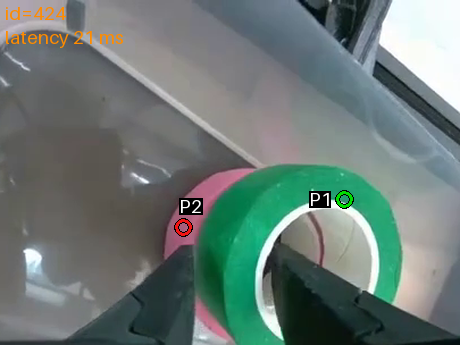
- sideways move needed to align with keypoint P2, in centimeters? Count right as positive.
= -1.9
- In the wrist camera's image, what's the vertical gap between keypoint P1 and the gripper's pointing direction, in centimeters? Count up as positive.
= 2.0
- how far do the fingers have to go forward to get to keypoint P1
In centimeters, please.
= 0.5
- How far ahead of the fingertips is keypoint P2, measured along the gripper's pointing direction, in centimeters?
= 2.9
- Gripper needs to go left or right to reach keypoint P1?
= right
